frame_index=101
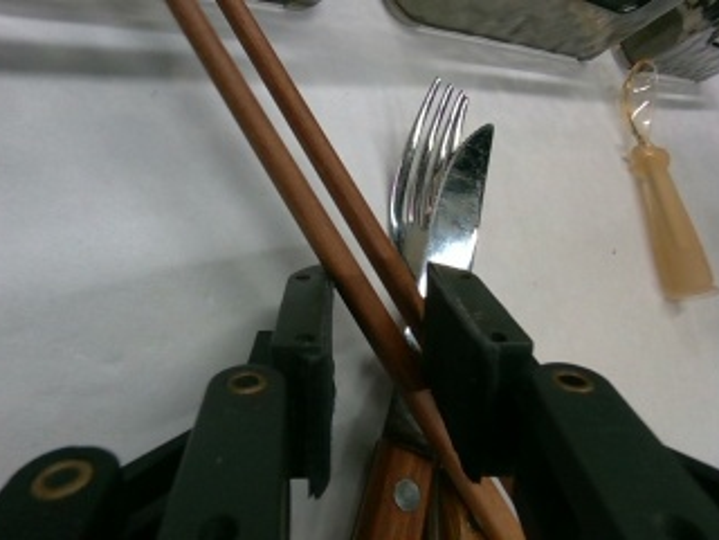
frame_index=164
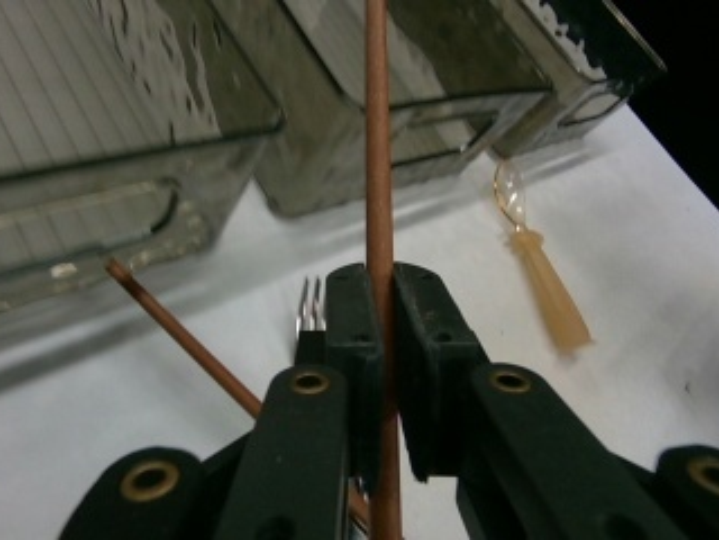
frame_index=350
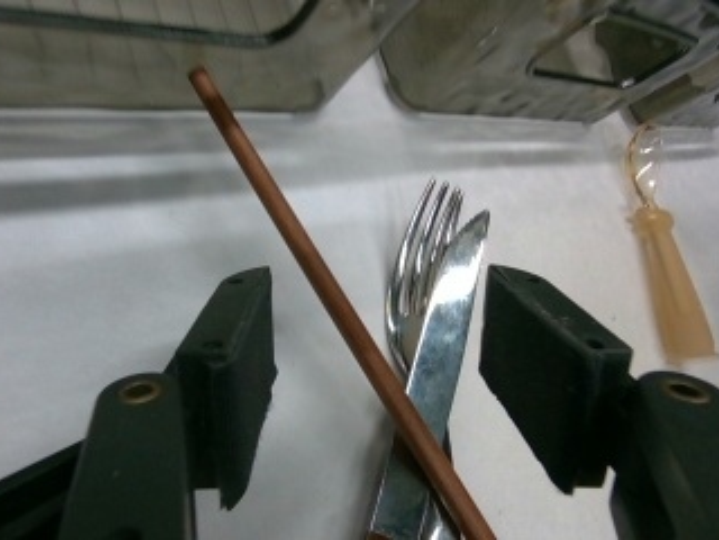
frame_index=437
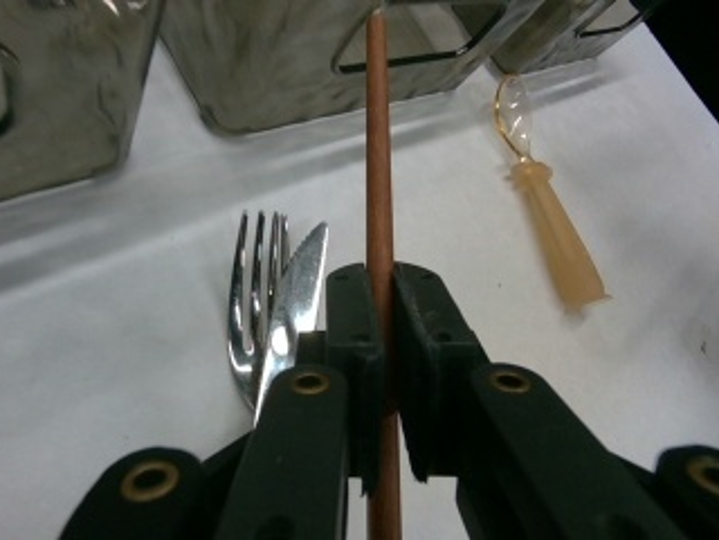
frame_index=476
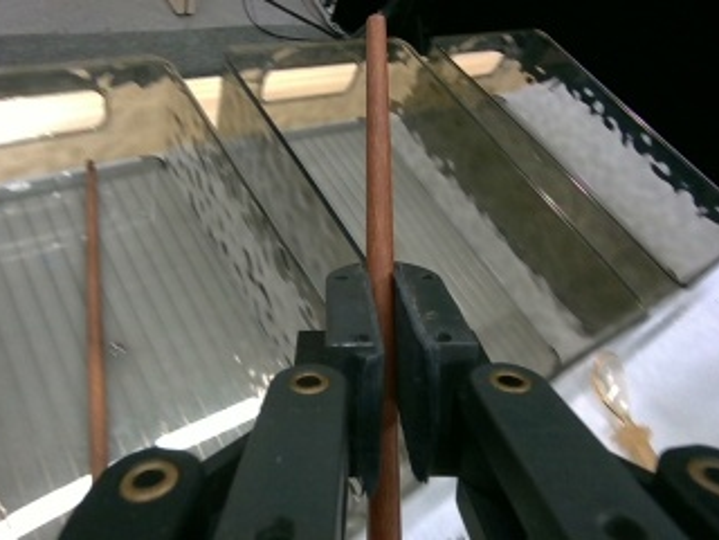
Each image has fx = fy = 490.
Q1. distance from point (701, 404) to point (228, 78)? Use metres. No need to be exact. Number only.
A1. 0.41

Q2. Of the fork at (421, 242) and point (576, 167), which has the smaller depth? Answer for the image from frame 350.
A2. fork at (421, 242)

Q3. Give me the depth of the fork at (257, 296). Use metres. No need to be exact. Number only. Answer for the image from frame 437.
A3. 0.15

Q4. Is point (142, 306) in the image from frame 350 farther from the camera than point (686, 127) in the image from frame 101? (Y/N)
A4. N.

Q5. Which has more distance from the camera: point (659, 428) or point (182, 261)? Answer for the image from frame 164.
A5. point (659, 428)

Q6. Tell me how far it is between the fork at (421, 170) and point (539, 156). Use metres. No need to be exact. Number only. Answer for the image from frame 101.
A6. 0.08

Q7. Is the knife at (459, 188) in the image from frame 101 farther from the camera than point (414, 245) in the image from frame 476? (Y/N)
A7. N.

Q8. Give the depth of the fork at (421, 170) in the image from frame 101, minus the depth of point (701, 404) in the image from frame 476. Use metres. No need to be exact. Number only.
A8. -0.22

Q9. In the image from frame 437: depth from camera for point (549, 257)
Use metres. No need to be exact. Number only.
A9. 0.24

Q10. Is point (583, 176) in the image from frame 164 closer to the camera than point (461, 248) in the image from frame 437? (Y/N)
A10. N.

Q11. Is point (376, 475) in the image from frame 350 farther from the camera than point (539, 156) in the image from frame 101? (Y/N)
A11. N.

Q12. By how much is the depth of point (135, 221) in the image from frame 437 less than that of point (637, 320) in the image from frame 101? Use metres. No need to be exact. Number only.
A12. 0.06

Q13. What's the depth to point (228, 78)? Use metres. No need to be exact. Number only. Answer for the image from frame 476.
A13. 0.29

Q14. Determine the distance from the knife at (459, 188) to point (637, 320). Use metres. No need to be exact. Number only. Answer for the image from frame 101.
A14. 0.12

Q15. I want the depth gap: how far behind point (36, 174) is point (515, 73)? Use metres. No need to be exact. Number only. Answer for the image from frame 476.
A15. 0.22

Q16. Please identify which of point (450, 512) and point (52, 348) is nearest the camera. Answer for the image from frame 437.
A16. point (52, 348)

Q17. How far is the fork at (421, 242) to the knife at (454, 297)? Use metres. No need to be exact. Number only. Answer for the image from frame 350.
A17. 0.02

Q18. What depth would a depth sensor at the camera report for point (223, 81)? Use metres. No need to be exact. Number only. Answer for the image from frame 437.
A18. 0.16

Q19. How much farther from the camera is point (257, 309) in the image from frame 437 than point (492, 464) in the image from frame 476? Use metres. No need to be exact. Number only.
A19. 0.09

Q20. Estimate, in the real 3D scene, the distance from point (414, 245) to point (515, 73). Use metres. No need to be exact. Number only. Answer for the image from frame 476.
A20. 0.26

